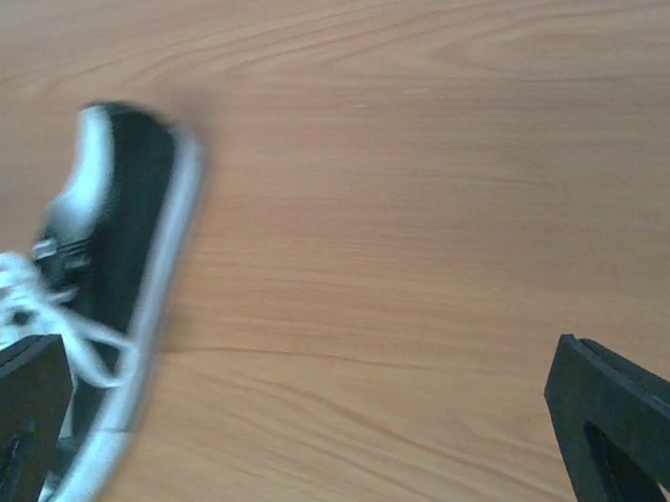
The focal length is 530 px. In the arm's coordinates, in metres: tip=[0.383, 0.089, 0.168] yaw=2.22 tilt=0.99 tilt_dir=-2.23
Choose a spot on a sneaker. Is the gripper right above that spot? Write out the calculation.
Sneaker: at (121, 263)
Where the gripper would land: (447, 423)
Error right in the image ≈ -0.165 m
Error up in the image ≈ 0.082 m
Image right, in the arm's axes = (cos(yaw), sin(yaw)) = (cos(2.22), sin(2.22)) = (-0.605, 0.797)
Image up, in the arm's axes = (-sin(yaw), cos(yaw)) = (-0.797, -0.605)
Move = error right * image right + error up * image up = -0.165 * (-0.605, 0.797) + 0.082 * (-0.797, -0.605) = (0.034, -0.181) m
Target = tip + move = (0.383, 0.089) + (0.034, -0.181) = (0.417, -0.092) m
Distance to move = sqrt(0.034^2 + (-0.181)^2) = 0.184 m
Lined up (within 0.02 m)? 0.184 >= 0.02, so no
